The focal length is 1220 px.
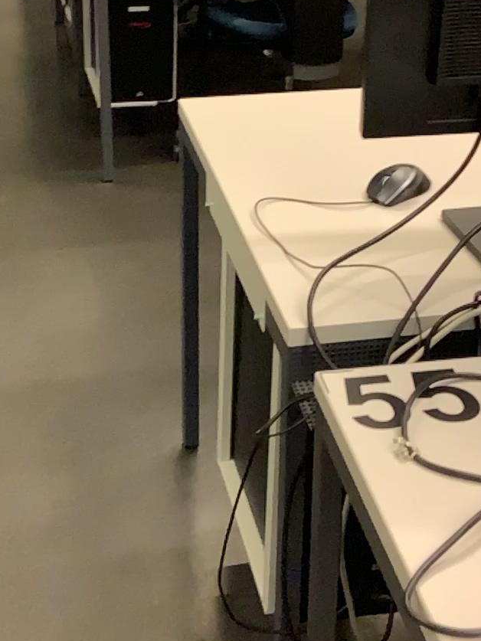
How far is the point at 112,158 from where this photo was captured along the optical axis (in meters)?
3.68

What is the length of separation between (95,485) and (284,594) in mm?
831

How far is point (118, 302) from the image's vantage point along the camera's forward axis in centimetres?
296

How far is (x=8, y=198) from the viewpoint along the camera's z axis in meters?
3.44

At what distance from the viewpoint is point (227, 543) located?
221cm

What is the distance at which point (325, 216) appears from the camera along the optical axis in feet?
5.58

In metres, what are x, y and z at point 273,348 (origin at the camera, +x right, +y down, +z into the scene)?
(0.04, 0.03, 1.51)

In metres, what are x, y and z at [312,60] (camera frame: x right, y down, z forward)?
(0.20, -0.71, 3.30)

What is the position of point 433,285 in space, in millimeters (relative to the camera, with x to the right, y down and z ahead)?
(242, -45, 1534)

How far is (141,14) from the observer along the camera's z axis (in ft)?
11.8

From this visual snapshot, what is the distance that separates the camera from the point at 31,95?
4.19m

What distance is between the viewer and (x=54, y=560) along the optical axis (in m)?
2.18

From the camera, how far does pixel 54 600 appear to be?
6.86 ft
